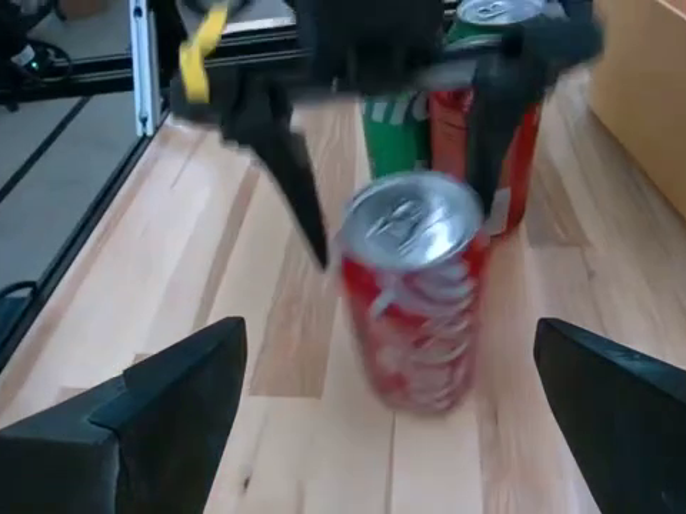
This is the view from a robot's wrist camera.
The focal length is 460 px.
Q1. the depth at the leaning can?
A1. 17.8 cm.

Q2. Is the leaning can leftwards compared to the claw? (yes/no)
A2. No.

